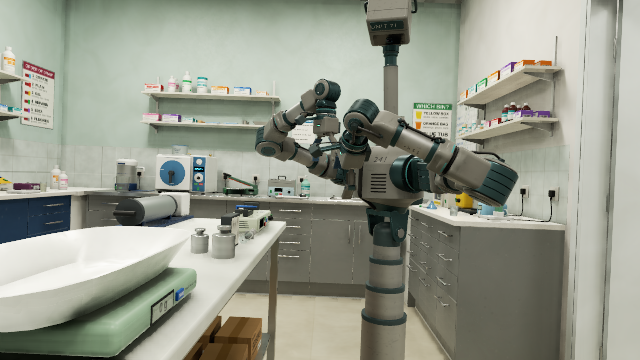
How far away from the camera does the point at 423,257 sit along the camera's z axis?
3.04 metres

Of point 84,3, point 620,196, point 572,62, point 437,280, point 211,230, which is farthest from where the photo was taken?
point 84,3

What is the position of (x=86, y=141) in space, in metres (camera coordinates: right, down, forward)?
(-2.501, -0.412, 4.257)

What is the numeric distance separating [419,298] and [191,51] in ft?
10.95

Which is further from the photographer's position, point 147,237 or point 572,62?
point 572,62

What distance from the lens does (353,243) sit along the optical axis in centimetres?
364.2

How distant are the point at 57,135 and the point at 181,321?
441.5cm

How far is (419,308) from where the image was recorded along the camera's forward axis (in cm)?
336.1

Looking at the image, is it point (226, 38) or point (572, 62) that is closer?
point (572, 62)

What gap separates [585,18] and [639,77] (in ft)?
1.33

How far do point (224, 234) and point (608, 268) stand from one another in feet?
6.56

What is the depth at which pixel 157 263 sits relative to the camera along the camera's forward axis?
68.3cm

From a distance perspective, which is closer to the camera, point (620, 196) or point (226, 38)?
point (620, 196)

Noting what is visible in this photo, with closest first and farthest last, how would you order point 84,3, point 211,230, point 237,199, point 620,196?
point 211,230 < point 620,196 < point 237,199 < point 84,3

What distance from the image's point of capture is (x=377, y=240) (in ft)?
4.61

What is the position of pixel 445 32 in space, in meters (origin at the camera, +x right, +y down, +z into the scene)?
(1.322, -1.554, 4.186)

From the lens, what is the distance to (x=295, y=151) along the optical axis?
4.778 ft

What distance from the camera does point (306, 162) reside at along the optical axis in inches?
59.05

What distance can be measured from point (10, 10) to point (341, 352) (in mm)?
4008

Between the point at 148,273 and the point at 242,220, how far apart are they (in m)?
0.94

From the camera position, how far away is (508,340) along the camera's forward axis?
223.3 centimetres

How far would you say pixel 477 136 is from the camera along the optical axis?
10.617 ft

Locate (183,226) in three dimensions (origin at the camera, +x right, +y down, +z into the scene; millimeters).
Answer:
(-613, 209, 1785)
